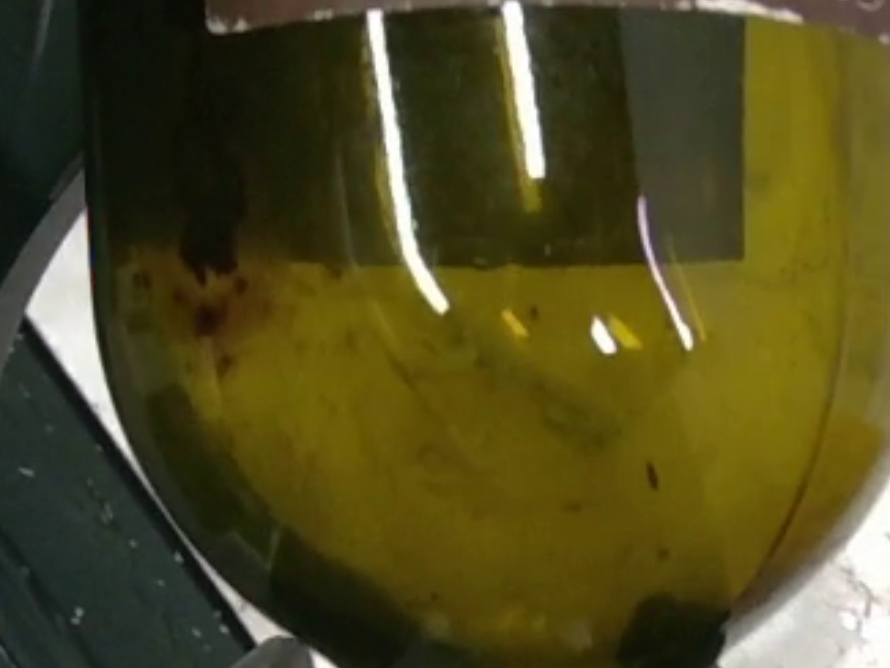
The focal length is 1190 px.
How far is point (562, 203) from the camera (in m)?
0.086
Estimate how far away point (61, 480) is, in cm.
35.0
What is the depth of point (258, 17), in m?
0.086
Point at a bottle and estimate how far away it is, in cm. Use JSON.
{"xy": [518, 91], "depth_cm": 8.3}
